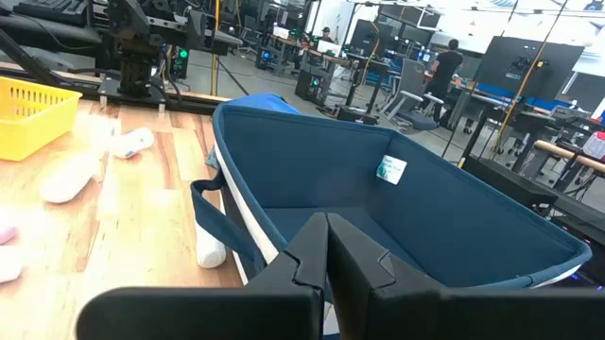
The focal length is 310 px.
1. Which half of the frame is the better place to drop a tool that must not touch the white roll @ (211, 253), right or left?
right
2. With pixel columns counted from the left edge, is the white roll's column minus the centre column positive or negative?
negative
